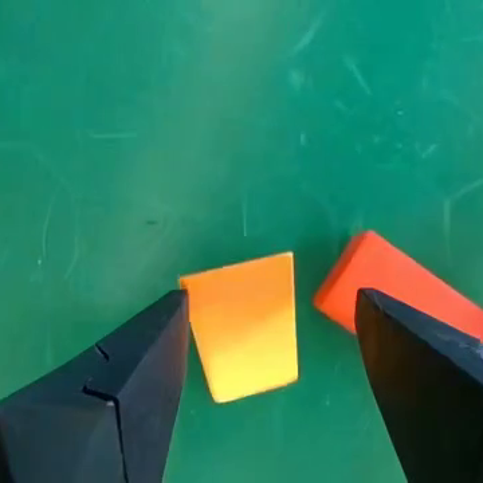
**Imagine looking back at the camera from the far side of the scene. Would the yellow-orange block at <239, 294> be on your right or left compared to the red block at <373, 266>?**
right

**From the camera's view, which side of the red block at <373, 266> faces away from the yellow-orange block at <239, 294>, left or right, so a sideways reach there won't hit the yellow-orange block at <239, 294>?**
right

